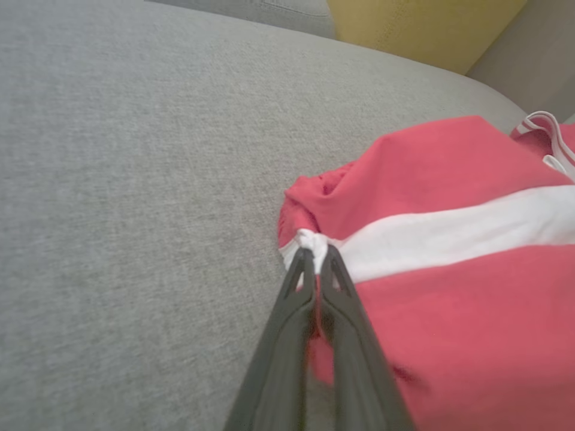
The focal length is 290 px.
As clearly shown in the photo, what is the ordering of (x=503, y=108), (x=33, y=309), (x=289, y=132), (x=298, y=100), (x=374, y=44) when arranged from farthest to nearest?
(x=374, y=44)
(x=503, y=108)
(x=298, y=100)
(x=289, y=132)
(x=33, y=309)

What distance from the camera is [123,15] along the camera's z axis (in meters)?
0.207

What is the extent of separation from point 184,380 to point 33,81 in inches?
5.93

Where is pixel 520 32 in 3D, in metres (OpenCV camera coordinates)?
(0.460, -0.367, 0.532)

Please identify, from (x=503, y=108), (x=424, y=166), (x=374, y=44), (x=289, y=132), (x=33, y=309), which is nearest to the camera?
(x=33, y=309)

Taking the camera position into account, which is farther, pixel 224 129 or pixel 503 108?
pixel 503 108

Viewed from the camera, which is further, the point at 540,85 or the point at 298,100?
the point at 540,85

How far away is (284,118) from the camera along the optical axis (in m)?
0.190

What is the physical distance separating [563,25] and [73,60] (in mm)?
741

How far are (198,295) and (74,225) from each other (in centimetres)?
5.0

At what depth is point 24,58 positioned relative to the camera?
0.494 feet

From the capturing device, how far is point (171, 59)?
0.623 ft

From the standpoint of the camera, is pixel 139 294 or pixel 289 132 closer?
pixel 139 294

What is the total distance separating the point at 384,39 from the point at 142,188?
51.4 cm

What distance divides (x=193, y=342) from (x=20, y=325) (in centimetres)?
4.9

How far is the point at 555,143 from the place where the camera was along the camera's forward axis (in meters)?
0.258

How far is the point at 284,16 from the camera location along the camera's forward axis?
45.1cm

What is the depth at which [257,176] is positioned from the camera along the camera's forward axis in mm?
152

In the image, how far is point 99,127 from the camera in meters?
0.138

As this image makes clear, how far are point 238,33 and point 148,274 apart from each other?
0.723 feet

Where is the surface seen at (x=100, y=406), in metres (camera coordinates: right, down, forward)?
(-0.053, 0.055, 0.084)

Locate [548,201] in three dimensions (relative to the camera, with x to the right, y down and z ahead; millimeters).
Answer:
(107, -6, 108)

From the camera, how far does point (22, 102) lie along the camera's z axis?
0.133m
